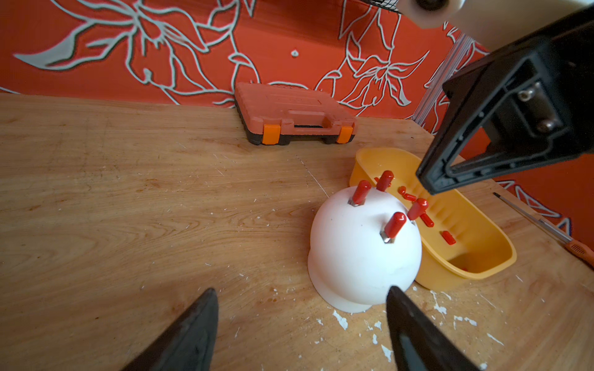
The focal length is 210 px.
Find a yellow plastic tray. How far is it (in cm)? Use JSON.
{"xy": [481, 254], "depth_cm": 32.2}
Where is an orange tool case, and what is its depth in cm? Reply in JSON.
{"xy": [283, 115], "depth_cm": 43.1}
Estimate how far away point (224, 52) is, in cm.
46.9
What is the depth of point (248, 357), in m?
0.187
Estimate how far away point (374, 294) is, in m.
0.186
